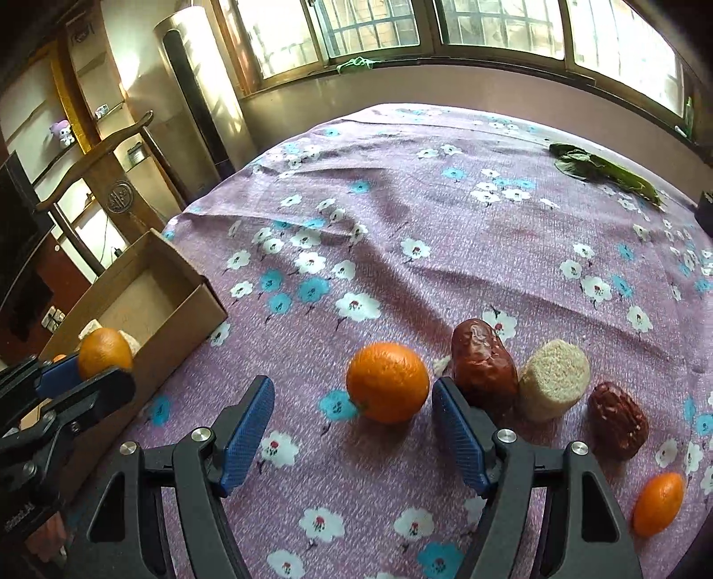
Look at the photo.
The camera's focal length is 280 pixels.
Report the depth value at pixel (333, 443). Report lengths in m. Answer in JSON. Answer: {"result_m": 0.119}
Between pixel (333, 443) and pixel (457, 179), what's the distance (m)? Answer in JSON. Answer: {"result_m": 0.255}
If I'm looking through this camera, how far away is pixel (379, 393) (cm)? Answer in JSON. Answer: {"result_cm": 10.3}
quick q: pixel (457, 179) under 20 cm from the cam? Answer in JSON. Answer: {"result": false}
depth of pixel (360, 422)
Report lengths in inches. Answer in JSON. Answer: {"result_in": 4.8}
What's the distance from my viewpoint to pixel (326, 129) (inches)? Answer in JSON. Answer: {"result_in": 16.6}
